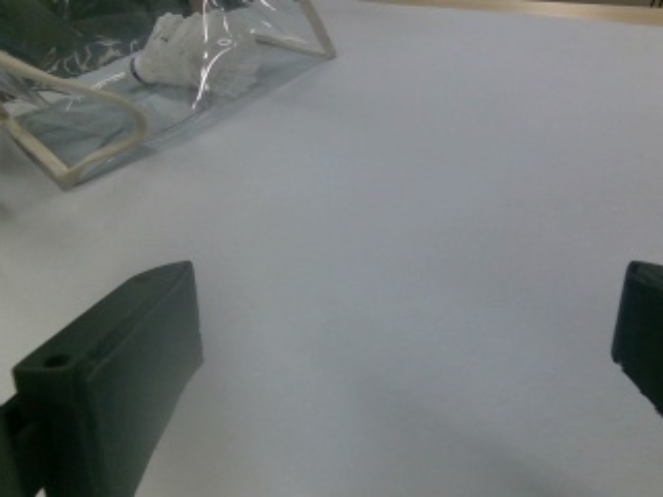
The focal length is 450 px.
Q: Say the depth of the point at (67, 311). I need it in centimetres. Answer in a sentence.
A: It's roughly 22.5 centimetres from the lens.
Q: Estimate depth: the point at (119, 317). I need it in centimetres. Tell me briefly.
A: Roughly 7.2 centimetres from the viewpoint.
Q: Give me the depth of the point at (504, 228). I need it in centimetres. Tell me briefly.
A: Roughly 19.9 centimetres.
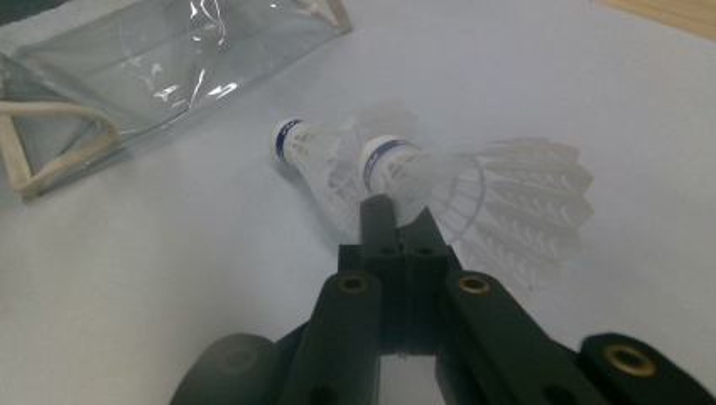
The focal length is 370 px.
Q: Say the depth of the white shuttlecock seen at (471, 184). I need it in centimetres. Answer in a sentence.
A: It's roughly 14.2 centimetres from the lens.
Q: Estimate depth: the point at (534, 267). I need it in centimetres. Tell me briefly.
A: Roughly 14.0 centimetres from the viewpoint.
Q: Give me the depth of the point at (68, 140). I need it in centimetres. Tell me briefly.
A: Roughly 24.2 centimetres.
